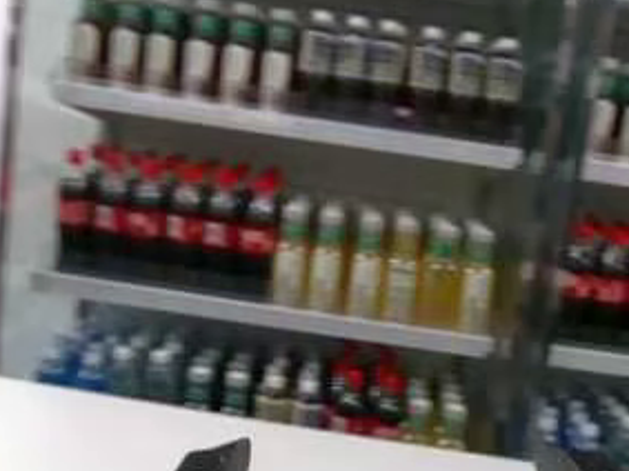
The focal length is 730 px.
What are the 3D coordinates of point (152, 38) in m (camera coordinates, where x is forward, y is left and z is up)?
(1.409, 0.304, 0.369)

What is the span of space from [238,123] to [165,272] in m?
0.314

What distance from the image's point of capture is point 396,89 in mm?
1401

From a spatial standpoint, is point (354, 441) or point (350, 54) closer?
point (354, 441)

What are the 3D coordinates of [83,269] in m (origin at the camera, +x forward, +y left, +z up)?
(1.402, 0.437, -0.067)

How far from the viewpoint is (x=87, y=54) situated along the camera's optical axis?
4.648 ft

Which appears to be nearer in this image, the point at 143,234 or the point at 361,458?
the point at 361,458

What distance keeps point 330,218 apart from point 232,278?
0.724 ft

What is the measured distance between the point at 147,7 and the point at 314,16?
317 mm

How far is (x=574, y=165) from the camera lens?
1.260m

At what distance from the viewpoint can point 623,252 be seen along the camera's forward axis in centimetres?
138.0

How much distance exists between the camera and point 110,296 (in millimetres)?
1371

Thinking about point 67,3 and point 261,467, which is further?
point 67,3

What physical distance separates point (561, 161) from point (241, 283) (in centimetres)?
63.1

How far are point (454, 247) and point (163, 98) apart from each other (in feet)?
2.015

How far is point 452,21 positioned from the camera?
5.250ft

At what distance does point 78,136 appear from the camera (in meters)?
1.597

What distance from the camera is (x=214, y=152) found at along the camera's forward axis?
169.6 cm

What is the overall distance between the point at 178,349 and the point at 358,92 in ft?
2.038

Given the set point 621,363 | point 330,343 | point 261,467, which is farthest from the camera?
point 330,343

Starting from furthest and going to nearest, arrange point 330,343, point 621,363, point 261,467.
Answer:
point 330,343
point 621,363
point 261,467

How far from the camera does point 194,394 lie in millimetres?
1402

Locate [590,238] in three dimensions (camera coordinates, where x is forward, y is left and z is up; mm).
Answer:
(1382, -532, -7)
